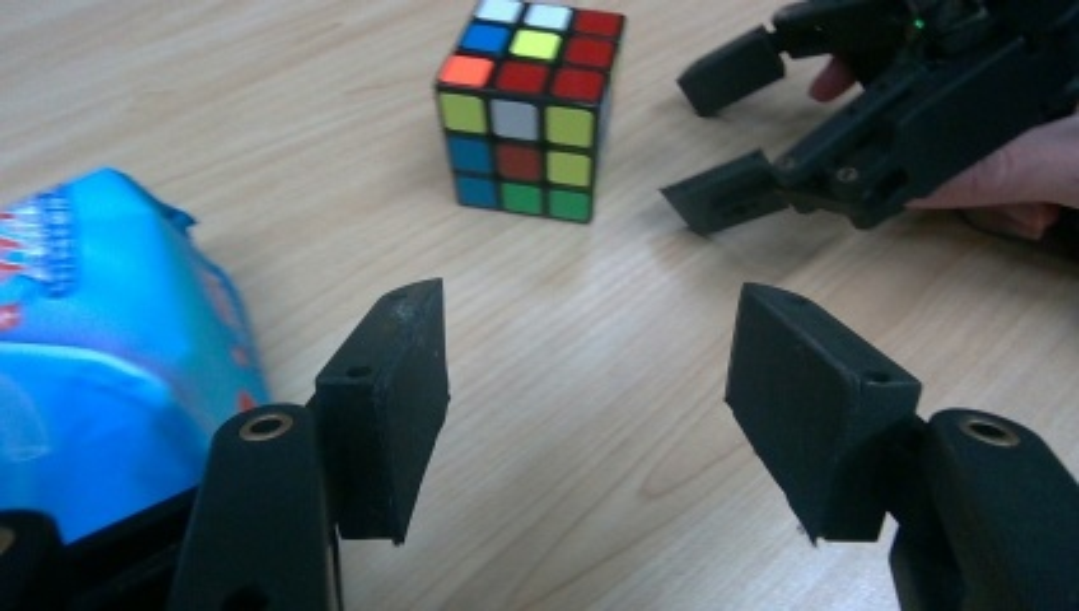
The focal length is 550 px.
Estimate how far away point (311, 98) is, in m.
0.265
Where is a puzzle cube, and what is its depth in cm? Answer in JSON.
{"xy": [522, 87], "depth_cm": 17.8}
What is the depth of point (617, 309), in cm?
19.9
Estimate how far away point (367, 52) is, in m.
0.283
